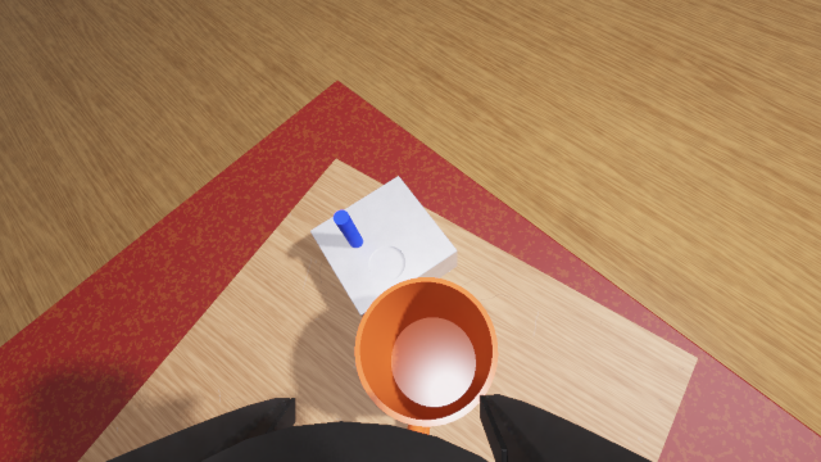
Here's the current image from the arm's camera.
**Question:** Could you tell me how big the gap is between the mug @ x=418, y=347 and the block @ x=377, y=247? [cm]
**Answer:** 1.2

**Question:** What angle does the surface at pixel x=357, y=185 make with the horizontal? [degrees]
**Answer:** 0

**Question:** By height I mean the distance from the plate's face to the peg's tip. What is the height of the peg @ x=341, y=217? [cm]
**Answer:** 4.4

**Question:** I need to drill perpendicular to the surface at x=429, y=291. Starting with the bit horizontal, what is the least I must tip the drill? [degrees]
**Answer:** 1

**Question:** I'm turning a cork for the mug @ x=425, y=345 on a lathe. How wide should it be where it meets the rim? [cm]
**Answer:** 7.3

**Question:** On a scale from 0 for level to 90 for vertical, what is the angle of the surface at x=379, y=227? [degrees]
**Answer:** 0

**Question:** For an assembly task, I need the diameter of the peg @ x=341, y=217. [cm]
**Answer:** 1.1

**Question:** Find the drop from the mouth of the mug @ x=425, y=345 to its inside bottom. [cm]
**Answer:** 8.6

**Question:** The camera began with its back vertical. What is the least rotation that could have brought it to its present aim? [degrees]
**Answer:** 65

